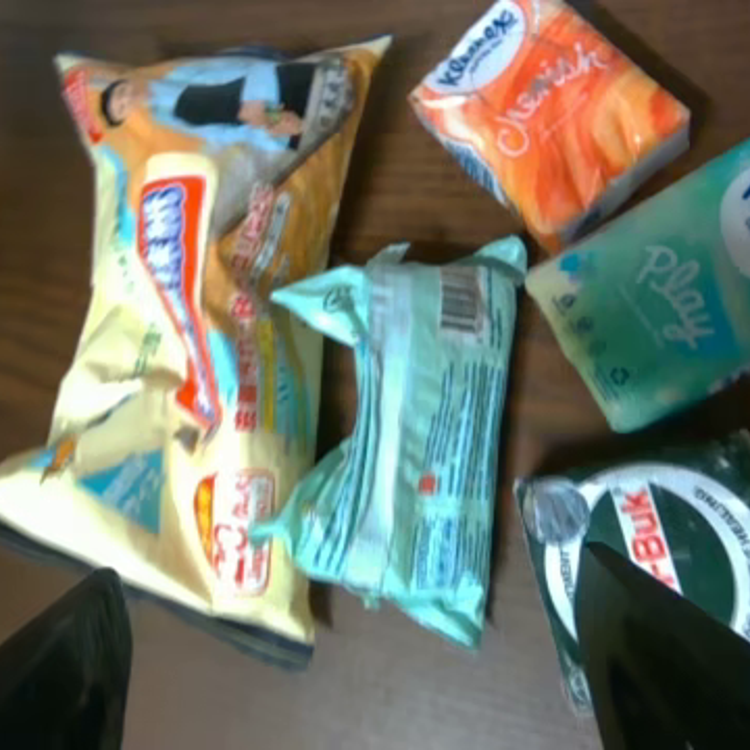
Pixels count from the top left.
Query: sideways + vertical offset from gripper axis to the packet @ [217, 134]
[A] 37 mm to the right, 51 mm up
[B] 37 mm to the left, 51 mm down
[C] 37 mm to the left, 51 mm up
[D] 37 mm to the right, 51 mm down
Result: [C]
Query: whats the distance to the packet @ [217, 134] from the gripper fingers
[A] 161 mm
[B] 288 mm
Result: [A]
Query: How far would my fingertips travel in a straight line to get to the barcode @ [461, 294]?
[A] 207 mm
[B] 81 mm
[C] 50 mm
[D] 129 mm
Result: [D]
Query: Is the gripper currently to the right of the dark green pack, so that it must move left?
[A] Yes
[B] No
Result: [B]
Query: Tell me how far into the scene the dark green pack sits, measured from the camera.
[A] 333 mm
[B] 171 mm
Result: [B]
